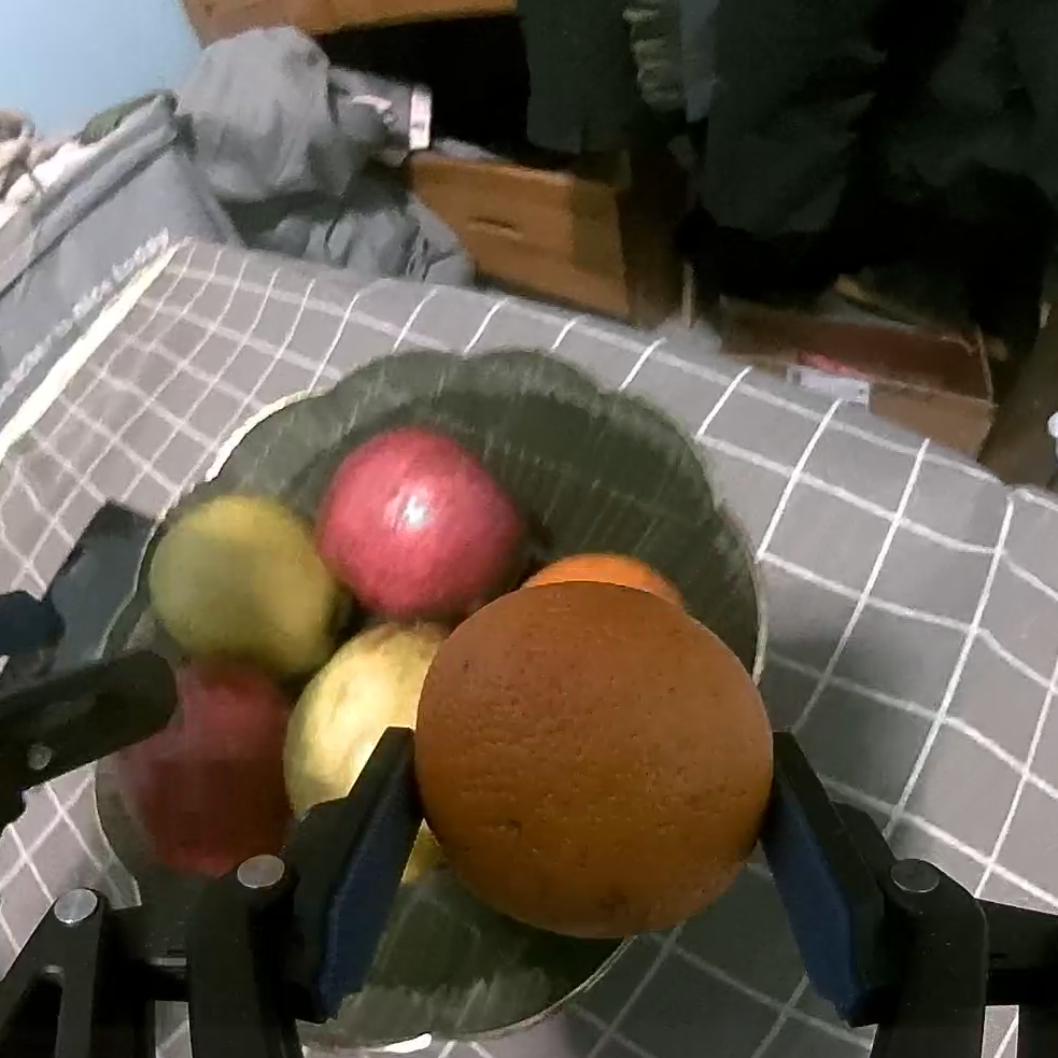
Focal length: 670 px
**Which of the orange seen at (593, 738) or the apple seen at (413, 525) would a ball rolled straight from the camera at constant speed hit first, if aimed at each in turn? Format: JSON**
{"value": "the orange"}

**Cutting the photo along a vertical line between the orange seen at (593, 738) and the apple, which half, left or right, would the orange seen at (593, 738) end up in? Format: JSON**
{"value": "right"}

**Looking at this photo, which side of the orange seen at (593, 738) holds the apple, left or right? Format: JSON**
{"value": "left"}

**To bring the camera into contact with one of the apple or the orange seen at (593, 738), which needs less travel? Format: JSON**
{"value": "the orange"}

